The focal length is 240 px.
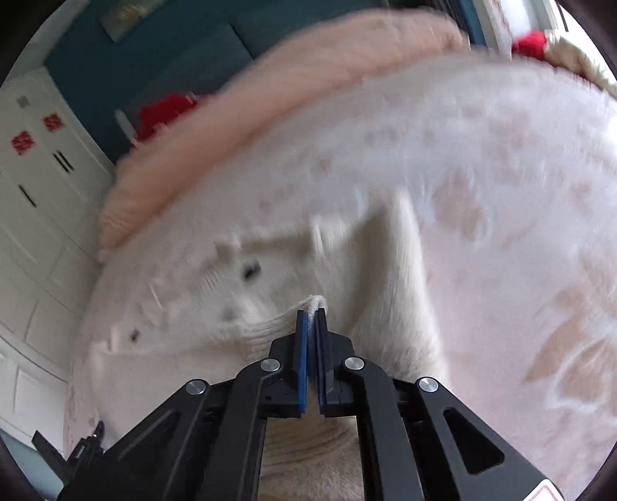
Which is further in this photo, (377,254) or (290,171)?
(290,171)

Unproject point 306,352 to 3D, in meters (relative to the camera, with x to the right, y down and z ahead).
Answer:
(-0.001, 0.037, 0.088)

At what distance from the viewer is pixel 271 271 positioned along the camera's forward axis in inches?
8.91

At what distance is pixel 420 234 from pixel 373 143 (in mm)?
186

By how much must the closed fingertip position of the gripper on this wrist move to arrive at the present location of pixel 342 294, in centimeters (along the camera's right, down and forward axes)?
(2.2, -1.1, 3.7)

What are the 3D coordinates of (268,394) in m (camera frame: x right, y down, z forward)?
(-0.013, 0.044, 0.067)

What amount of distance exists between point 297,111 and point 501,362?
2.235ft

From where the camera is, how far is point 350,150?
1.017 ft

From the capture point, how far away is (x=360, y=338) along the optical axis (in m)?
0.125

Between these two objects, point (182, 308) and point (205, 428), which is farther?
point (182, 308)

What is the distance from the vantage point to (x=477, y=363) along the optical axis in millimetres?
104

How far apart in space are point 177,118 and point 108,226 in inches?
21.69

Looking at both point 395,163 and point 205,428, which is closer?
point 205,428

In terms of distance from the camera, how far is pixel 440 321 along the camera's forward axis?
0.132 meters

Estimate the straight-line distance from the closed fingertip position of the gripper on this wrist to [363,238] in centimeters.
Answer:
8.0

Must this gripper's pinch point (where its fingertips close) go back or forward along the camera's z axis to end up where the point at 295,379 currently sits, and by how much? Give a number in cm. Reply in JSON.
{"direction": "back", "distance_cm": 5.5}

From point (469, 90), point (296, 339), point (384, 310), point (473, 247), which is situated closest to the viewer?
point (296, 339)

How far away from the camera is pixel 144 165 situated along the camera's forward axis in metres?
0.585

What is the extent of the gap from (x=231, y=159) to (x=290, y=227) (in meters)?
0.410

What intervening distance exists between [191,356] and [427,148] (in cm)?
35.3

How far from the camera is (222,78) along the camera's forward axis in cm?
101.7

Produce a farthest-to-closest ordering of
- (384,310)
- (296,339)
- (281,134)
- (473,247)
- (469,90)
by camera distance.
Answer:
(281,134) > (469,90) > (473,247) > (384,310) > (296,339)

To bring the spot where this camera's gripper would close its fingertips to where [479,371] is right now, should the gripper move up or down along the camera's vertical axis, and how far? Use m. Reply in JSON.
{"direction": "down", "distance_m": 0.030}

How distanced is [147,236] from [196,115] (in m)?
0.378

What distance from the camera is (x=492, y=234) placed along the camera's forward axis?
145mm

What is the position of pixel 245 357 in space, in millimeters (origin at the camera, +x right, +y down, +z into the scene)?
(-52, 81, 176)

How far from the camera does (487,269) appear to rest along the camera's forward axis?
0.133 metres
